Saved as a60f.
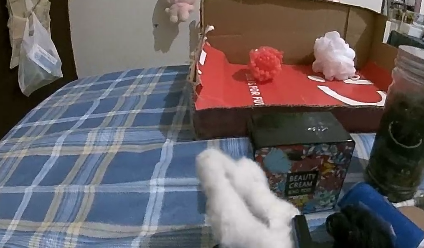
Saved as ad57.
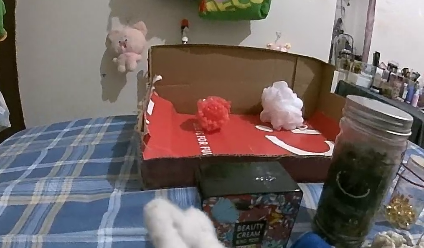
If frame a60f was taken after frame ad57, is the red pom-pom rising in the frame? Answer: Yes
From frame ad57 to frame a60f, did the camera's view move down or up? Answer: Down
